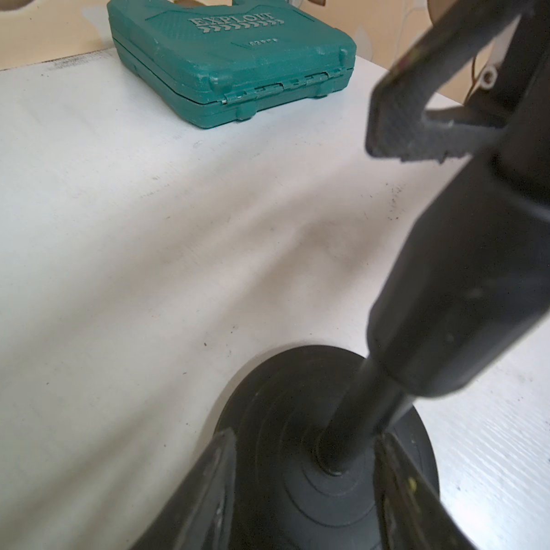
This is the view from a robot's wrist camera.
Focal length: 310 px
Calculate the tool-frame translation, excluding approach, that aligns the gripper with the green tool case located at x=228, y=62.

Move the gripper 2.9 in left and 5.0 in up.

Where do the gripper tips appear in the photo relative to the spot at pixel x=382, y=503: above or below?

In the photo, the gripper tips are above the spot at pixel x=382, y=503.

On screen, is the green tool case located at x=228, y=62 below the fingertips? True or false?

False.

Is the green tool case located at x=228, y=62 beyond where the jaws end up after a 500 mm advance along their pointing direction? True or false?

false

